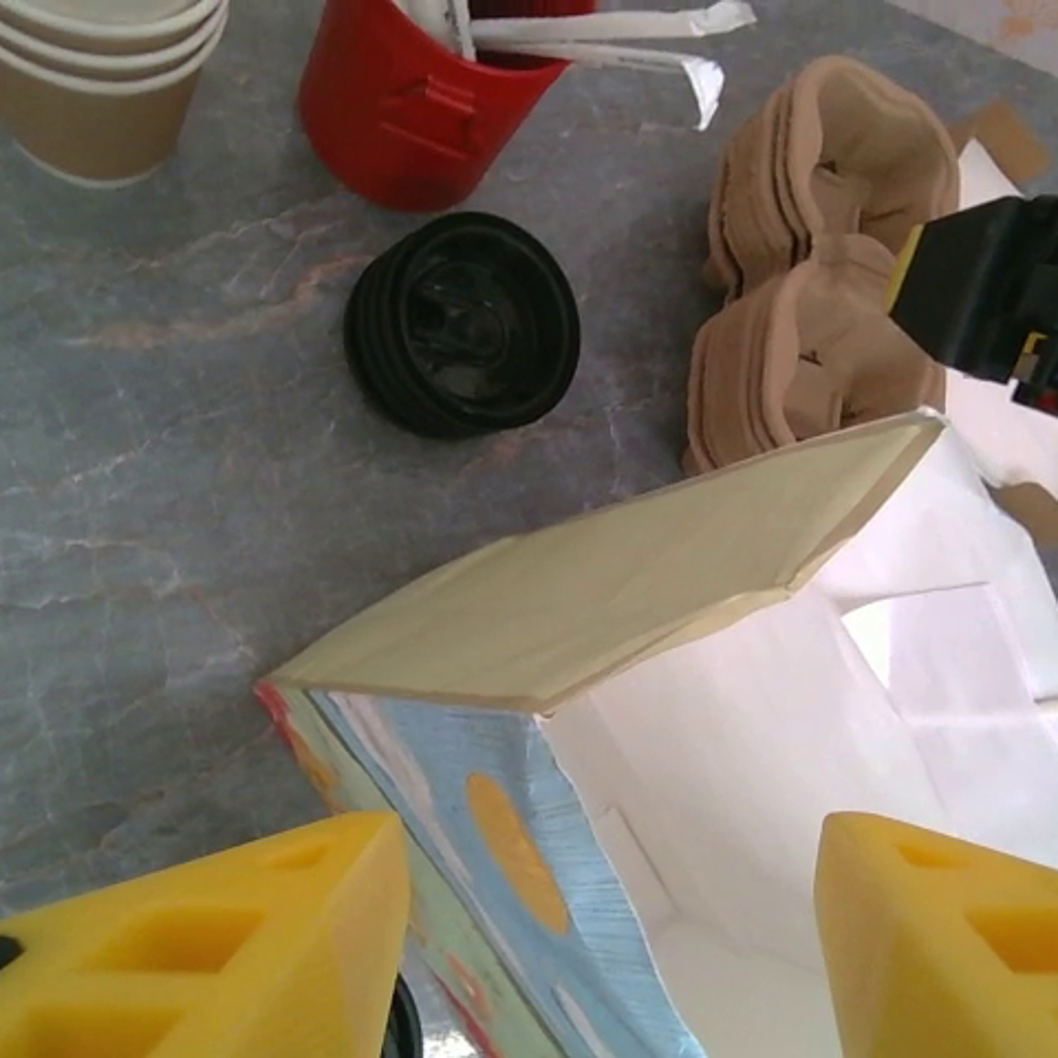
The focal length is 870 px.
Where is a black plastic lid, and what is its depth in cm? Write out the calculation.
Pixel: (461, 318)
Edges: (361, 382), (564, 281)
Size in the image = sqrt((564 - 361)**2 + (382 - 281)**2) = 227 px
Real size ~ 9.8 cm
Depth = focal length * real size / size in the image = 870 * 9.8 / 227 = 37.6 cm
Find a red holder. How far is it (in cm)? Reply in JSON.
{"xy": [406, 120], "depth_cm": 33.6}
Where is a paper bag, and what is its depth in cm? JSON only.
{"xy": [834, 622], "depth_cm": 22.4}
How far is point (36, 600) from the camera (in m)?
0.319
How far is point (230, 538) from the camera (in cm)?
35.4
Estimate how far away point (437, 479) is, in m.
0.399
